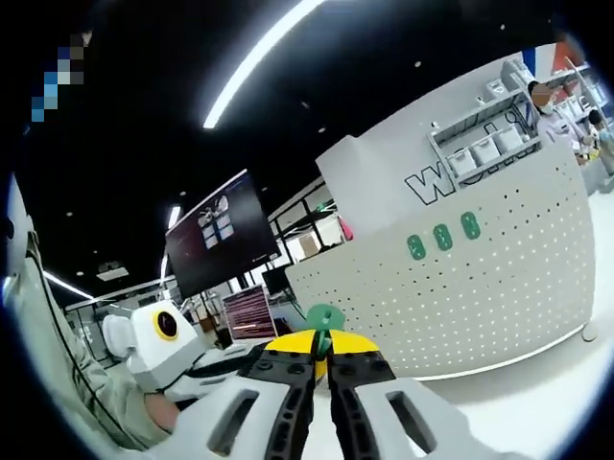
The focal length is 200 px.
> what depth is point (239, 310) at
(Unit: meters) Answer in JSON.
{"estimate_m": 0.82}
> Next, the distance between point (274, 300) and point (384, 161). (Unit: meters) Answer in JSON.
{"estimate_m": 2.59}
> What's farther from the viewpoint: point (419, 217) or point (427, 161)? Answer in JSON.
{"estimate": "point (427, 161)"}
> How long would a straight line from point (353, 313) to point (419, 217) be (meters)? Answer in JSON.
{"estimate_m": 0.25}
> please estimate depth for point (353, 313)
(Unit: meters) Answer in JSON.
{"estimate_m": 0.43}
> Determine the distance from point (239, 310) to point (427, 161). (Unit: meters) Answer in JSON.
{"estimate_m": 2.71}
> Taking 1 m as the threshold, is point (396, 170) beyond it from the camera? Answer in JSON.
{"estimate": true}
